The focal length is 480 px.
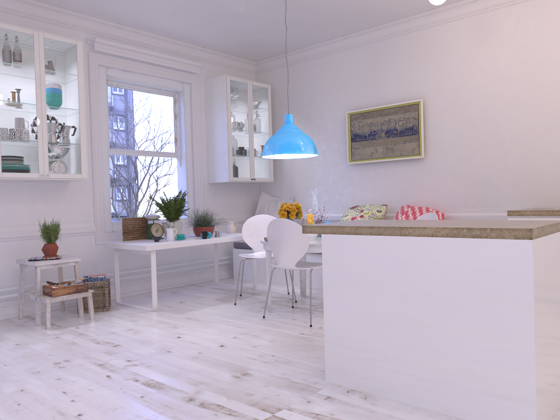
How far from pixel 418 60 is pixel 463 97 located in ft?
2.22

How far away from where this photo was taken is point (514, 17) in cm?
461

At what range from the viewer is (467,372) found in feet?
6.91

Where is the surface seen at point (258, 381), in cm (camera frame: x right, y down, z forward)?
(-12, 94, 265)

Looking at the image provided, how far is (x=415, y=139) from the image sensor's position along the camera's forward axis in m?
5.25

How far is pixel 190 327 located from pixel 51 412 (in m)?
1.57

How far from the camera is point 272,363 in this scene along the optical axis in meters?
2.94

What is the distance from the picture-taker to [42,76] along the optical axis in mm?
4283

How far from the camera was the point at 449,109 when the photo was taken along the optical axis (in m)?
5.06

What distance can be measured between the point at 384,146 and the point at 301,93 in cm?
148

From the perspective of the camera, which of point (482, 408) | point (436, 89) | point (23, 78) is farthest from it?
point (436, 89)

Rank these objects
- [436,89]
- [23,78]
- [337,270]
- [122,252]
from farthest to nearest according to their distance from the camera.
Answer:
[436,89] → [122,252] → [23,78] → [337,270]

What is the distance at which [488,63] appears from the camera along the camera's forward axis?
4.78 metres

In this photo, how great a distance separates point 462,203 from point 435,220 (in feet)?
8.05

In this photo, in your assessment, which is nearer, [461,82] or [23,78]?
[23,78]

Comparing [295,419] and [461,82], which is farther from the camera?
[461,82]

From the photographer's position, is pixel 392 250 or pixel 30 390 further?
pixel 30 390

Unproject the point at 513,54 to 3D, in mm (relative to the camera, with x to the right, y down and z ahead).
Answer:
(2228, -1486, 4633)

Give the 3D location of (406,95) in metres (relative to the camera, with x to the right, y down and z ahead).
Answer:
(1.40, -1.27, 5.38)

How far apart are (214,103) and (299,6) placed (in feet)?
5.62

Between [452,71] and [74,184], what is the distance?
13.3 ft

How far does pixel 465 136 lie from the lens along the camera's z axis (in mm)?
4959

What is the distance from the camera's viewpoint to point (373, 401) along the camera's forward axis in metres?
2.34
